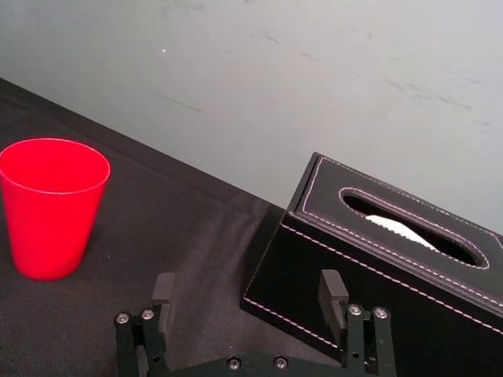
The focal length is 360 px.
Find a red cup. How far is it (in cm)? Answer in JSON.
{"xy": [53, 206], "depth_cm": 20.0}
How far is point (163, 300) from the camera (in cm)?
15.8
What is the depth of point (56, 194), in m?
0.195
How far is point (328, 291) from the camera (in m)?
0.164
